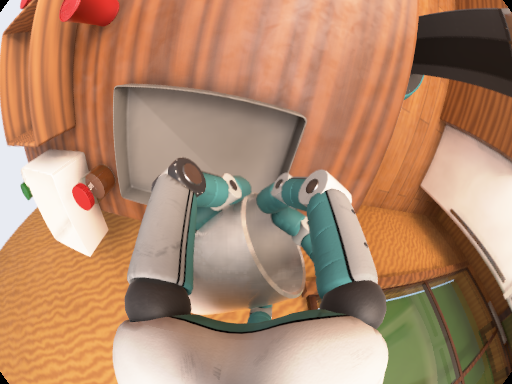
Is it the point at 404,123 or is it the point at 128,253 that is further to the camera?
the point at 404,123

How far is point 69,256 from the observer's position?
55.4 cm

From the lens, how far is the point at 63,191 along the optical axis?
0.962 feet

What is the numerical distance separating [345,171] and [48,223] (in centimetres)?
93.3

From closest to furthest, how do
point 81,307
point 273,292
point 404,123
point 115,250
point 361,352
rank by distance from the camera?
point 361,352, point 273,292, point 81,307, point 115,250, point 404,123

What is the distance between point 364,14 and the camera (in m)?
0.20

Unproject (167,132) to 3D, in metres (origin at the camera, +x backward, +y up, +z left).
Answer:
(-0.342, 0.121, 0.180)

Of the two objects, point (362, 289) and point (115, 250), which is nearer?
point (362, 289)

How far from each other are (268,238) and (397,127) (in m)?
1.45

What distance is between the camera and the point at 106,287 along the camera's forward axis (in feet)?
1.73

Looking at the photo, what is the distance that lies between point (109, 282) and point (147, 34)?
0.85 m

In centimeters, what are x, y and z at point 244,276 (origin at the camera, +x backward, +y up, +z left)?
(-9.3, -4.5, 0.6)

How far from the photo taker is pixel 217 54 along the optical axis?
0.872 feet

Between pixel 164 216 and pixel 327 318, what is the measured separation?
0.167 feet

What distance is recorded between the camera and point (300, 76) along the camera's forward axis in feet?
0.94

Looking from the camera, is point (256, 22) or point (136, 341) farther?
point (256, 22)

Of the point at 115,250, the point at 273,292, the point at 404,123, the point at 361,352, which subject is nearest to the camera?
the point at 361,352

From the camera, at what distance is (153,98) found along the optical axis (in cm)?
30.2

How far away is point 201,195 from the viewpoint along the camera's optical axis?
7.9 cm

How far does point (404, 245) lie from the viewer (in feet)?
3.45

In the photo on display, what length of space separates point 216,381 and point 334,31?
1.361 ft

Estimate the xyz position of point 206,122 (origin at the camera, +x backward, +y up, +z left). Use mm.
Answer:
(-333, 132, 94)

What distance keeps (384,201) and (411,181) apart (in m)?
0.33
